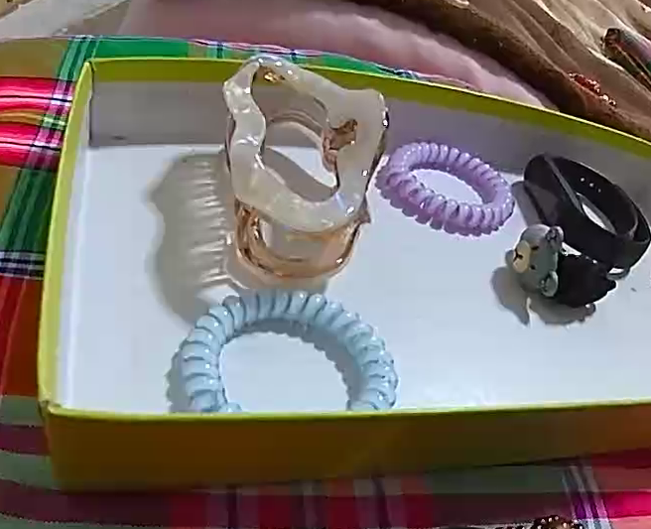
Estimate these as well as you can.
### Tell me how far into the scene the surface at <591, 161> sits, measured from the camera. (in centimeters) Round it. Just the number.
28

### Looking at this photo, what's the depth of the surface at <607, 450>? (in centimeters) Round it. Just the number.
16

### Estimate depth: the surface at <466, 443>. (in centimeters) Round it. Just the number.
13

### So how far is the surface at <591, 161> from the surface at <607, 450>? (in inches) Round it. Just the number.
7

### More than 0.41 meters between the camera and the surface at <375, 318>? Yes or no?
no

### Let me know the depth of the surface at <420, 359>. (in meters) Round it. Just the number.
0.17

